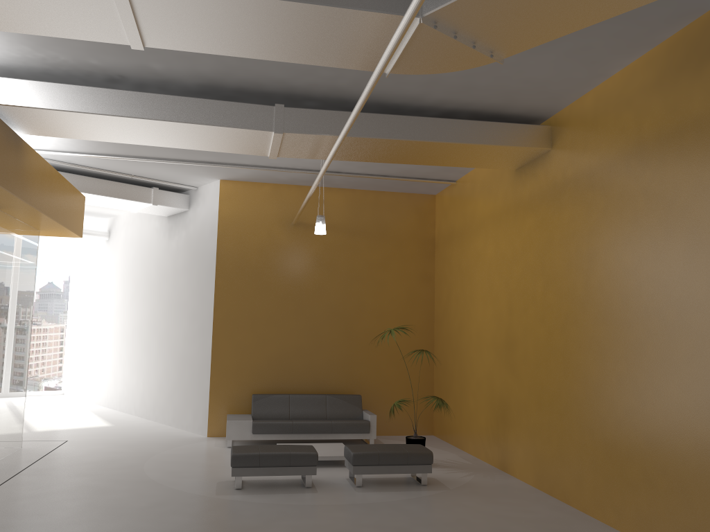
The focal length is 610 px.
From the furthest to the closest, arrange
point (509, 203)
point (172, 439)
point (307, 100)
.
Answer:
point (172, 439)
point (509, 203)
point (307, 100)

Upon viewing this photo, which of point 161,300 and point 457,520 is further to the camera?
point 161,300

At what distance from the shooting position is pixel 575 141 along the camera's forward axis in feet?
22.8

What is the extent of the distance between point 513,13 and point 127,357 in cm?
1158

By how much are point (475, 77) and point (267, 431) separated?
618cm

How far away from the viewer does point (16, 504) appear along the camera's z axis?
6241mm

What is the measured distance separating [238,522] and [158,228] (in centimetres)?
826

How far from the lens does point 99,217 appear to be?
1508 cm

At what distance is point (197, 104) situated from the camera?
6672 millimetres

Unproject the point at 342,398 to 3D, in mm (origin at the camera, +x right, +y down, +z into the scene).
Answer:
(-222, 2295, 10628)

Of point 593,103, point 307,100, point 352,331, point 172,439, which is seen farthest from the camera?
point 352,331

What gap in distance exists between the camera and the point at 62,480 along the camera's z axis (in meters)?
7.28

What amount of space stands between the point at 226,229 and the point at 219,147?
11.9 feet

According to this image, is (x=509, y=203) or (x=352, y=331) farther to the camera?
(x=352, y=331)

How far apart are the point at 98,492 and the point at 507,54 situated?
6135mm

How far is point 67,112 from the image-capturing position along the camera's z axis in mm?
6433

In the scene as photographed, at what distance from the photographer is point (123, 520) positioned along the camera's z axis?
5805 millimetres

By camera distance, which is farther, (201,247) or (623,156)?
(201,247)

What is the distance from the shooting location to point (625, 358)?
5875 mm

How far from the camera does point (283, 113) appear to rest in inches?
269

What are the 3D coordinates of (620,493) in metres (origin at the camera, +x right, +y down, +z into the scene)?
(2.53, 2.17, 5.86)

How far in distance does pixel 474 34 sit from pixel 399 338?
24.0 ft

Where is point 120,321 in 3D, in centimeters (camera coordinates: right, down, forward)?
(-533, 127, 1396)
